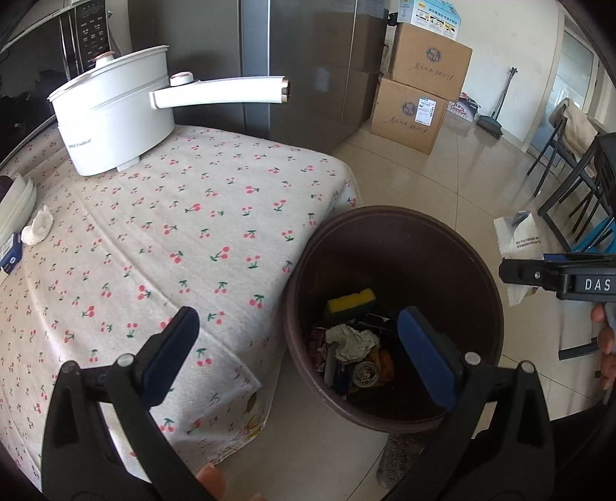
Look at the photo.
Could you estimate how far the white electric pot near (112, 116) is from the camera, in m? Approximately 0.224 m.
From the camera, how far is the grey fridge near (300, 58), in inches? Close to 15.7 in.
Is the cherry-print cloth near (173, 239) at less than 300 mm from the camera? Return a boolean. true
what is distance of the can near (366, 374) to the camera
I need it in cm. I'd estimate 34.5 cm.
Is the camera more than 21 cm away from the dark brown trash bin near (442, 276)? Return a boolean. true
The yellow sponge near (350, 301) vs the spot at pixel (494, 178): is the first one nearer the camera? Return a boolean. true
